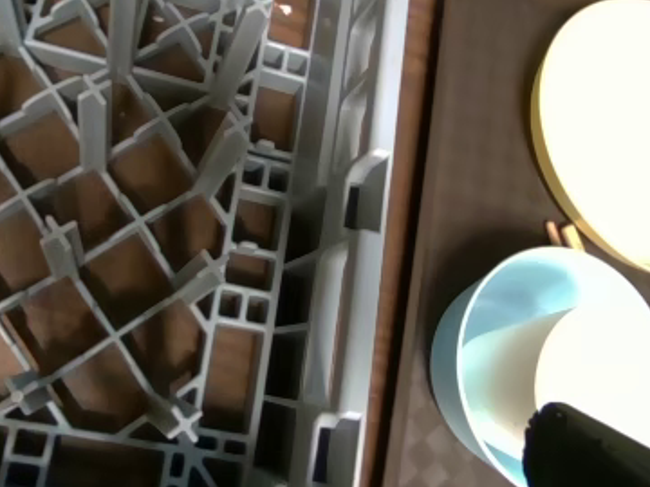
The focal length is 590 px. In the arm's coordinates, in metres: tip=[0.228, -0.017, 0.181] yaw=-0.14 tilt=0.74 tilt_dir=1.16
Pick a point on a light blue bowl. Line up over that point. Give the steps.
Light blue bowl: pixel (549, 280)
Spot straight below the gripper: (139, 397)
Offset right in the picture ~ 0.204 m
Offset up in the picture ~ 0.060 m
Picture right, in the arm's axes = (cos(yaw), sin(yaw)) = (cos(-0.14), sin(-0.14)) = (0.990, -0.140)
Picture up, in the arm's axes = (-sin(yaw), cos(yaw)) = (0.140, 0.990)
Move = offset right * picture right + offset up * picture up = 0.204 * (0.990, -0.140) + 0.060 * (0.140, 0.990) = (0.210, 0.031) m
New position = tip + move = (0.228, -0.017) + (0.210, 0.031) = (0.438, 0.014) m
Length of the move = sqrt(0.210**2 + 0.031**2) = 0.212 m
Lined up before the move (within 0.02 m)? 0.212 >= 0.02, so no
